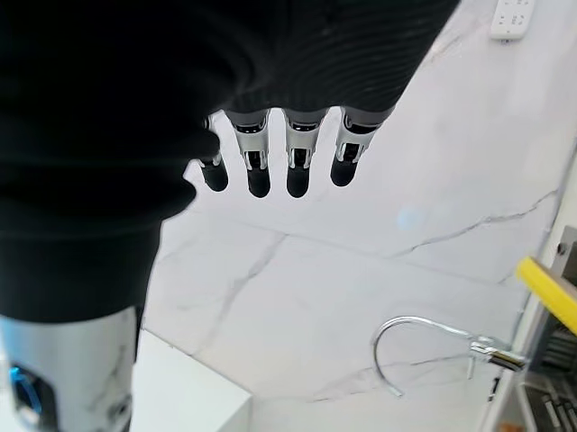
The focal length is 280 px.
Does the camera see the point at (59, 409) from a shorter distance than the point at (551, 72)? yes
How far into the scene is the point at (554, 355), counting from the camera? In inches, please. 22.2 inches from the camera.
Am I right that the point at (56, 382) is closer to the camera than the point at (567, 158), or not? yes
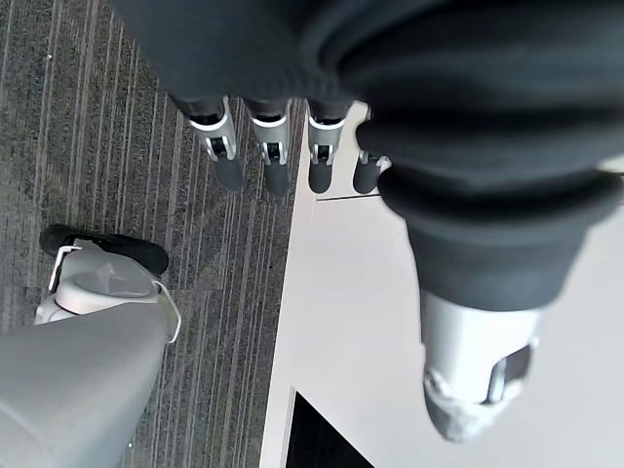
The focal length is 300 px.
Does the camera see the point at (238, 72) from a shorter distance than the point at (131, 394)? yes
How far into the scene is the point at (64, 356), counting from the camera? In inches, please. 5.6 inches from the camera.
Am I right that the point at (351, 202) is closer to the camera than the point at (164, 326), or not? no
